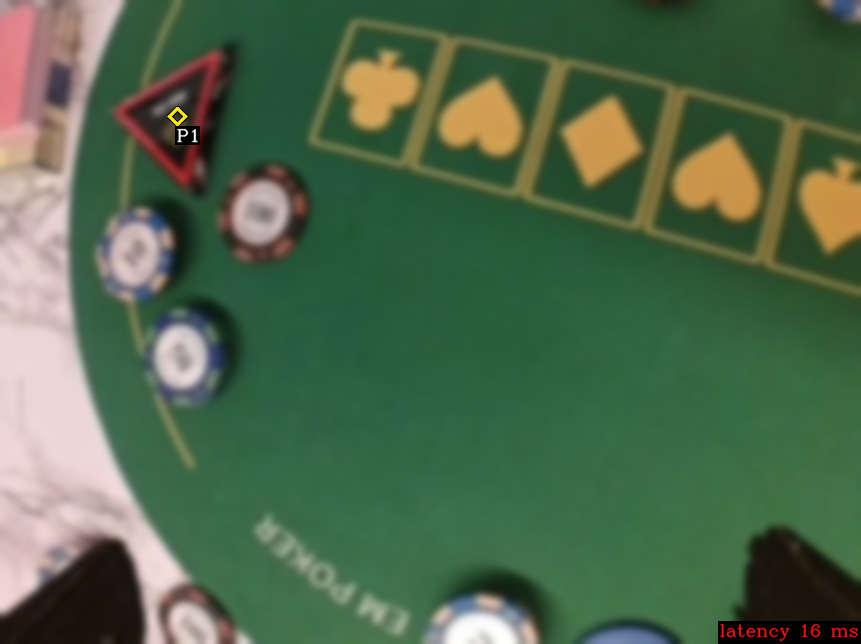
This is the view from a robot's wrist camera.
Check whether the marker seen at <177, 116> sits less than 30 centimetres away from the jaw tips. Yes
